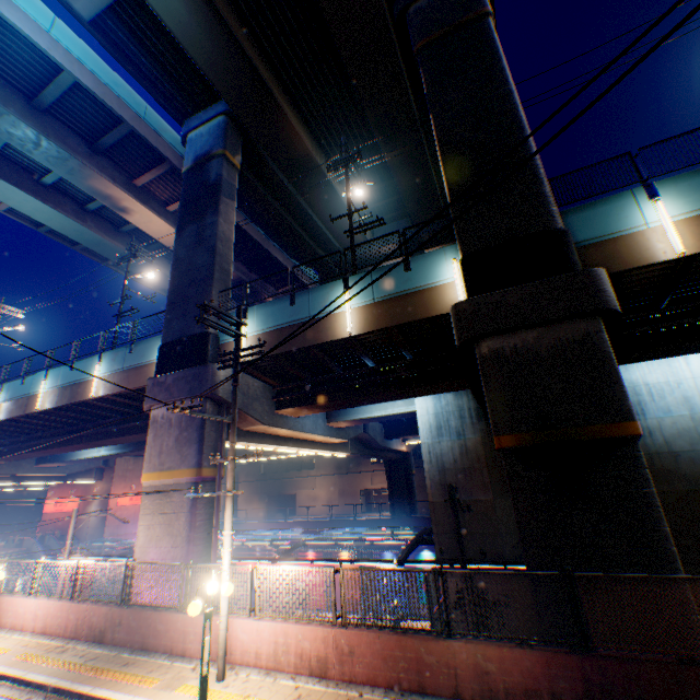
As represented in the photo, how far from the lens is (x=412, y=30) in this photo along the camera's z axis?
15.9 m

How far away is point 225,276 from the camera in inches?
687

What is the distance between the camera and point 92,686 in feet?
27.6

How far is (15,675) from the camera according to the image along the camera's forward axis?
928cm

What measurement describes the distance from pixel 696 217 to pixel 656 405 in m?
9.66

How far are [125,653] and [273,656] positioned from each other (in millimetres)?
5001

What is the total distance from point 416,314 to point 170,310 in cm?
1212

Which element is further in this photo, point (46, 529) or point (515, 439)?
point (46, 529)

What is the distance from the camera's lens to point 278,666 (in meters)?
8.47

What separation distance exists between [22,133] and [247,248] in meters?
15.7

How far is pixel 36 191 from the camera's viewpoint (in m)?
23.3

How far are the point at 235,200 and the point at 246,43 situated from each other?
7.36 metres

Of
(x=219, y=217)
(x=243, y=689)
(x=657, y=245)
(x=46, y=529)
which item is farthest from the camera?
(x=46, y=529)

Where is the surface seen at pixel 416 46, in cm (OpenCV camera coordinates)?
(292, -1339, 1545)

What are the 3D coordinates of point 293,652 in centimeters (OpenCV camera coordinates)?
(-136, 728, 842)

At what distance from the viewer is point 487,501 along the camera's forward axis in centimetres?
1739

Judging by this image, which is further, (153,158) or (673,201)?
(153,158)

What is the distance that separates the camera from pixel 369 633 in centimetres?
788

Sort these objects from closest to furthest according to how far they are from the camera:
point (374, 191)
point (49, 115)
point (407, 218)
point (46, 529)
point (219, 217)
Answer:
point (219, 217) → point (49, 115) → point (374, 191) → point (407, 218) → point (46, 529)

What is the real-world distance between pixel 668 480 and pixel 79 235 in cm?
3877

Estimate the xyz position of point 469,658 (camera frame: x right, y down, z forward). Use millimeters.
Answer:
(2395, 6180, 7000)

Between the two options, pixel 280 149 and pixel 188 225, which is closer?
pixel 188 225

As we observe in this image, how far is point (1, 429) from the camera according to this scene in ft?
82.2
